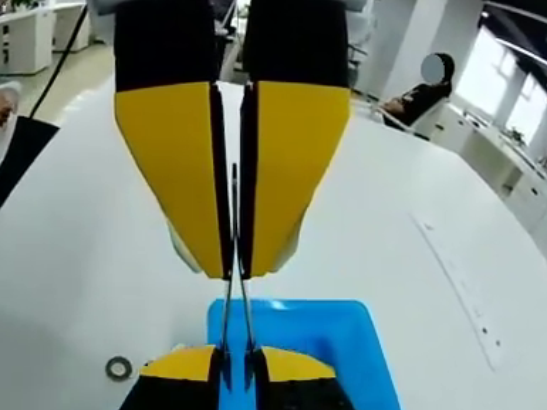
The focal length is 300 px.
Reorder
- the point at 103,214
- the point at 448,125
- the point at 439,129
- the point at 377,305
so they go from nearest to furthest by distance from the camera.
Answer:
1. the point at 103,214
2. the point at 377,305
3. the point at 448,125
4. the point at 439,129

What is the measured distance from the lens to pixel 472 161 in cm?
257.1

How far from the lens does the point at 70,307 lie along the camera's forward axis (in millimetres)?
186

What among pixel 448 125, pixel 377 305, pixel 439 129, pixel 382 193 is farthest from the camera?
pixel 439 129

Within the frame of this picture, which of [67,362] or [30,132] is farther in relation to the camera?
[30,132]

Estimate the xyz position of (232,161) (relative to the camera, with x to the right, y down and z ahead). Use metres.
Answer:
(-0.058, -0.063, 0.425)

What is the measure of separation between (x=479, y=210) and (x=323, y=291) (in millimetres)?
584

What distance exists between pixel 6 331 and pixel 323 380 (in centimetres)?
22.9

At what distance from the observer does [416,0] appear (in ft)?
10.998

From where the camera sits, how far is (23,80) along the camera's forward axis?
2.123 metres

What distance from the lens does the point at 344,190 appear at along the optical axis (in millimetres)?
461

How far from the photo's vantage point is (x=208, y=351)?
0.092 m

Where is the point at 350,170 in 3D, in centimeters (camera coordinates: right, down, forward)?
(13.7, -6.1, 52.3)

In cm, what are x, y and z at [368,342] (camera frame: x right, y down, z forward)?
(7.2, 10.0, 19.8)

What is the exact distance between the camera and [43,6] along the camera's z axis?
241.9cm

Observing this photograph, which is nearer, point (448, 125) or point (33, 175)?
point (33, 175)

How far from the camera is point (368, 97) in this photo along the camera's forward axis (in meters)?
4.495

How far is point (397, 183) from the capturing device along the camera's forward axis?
1.819ft

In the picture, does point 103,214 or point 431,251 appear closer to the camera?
point 103,214

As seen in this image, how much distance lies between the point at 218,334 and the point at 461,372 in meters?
0.280

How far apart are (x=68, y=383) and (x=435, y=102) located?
7.311 feet

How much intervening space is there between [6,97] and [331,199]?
1.089 meters

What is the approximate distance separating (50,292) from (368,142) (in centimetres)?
68.6
